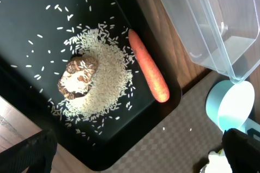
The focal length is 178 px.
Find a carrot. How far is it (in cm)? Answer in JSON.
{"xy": [148, 71], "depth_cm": 28.2}
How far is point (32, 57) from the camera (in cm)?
21.9
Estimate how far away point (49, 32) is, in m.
0.220
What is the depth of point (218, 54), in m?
0.252
